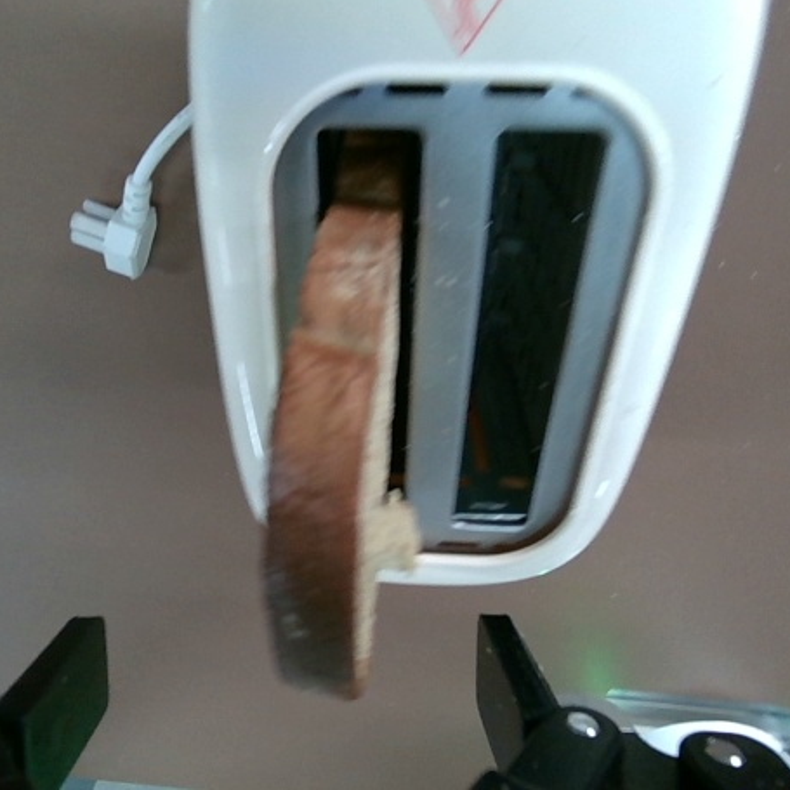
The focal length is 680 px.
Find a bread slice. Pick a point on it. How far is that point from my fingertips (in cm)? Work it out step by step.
Where the fingertips would meet: pixel (293, 635), depth ≈ 16.4 cm
Bread slice: pixel (339, 528), depth ≈ 12.1 cm
Forward = object depth - fingertip depth = 12.1 - 16.4 = -4.3 cm
Right of the fingertips ≈ 1.1 cm
Down from the fingertips ≈ -3.6 cm
Total distance = √(forward² + right² + down²) = √((-4.3)² + 1.1² + (-3.6)²) = 5.7 cm
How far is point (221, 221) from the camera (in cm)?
16.5
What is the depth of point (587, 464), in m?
0.198
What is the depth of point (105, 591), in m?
0.521
